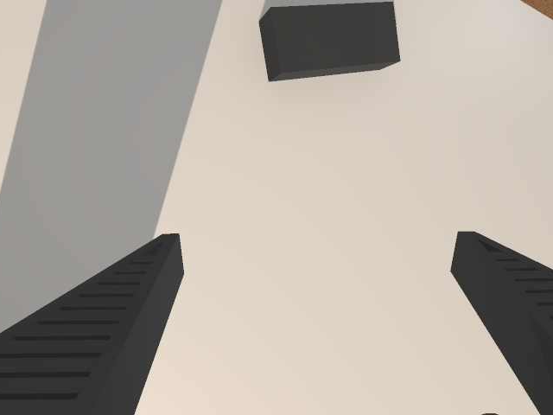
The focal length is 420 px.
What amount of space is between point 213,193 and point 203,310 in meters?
0.068

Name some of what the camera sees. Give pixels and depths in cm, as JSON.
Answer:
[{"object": "block", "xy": [328, 39], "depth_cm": 23.3}]

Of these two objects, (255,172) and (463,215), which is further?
(463,215)

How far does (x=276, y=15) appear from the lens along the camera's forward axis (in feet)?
0.728

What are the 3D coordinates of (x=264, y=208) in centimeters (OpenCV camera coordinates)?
(-0.7, 0.1, 25.1)

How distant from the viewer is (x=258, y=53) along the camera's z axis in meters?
0.243

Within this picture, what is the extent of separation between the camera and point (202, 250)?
24.0cm

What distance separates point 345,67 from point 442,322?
194 mm

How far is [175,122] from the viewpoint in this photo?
230mm

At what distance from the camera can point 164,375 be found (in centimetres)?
23.9

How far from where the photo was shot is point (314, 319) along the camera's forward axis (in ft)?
0.877

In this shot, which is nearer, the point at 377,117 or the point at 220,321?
the point at 220,321

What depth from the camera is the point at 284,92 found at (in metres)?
0.250

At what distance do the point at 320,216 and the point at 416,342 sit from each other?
0.394 ft

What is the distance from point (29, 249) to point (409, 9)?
0.267 metres

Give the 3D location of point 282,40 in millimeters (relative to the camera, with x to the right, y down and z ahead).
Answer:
(4, -90, 224)

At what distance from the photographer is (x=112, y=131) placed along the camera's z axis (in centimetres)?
22.0

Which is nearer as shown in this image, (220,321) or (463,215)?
(220,321)
